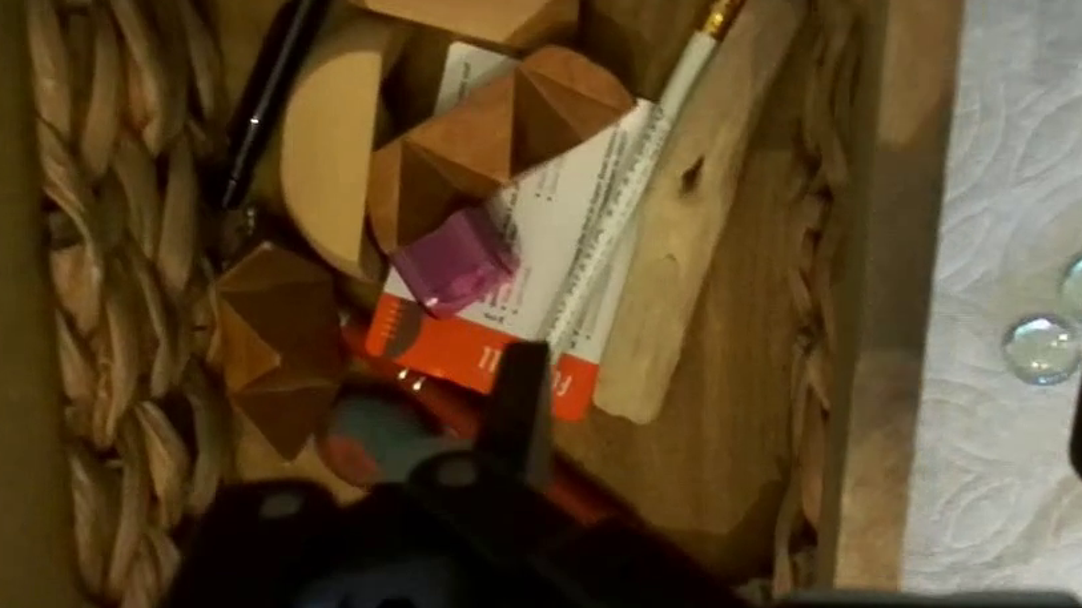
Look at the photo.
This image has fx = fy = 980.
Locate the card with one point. x=555, y=230
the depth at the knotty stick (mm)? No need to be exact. 254 mm or so.
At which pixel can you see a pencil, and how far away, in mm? x=688, y=85, 246 mm
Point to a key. I can't tell, because I don't see any key.
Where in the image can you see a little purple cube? x=455, y=260
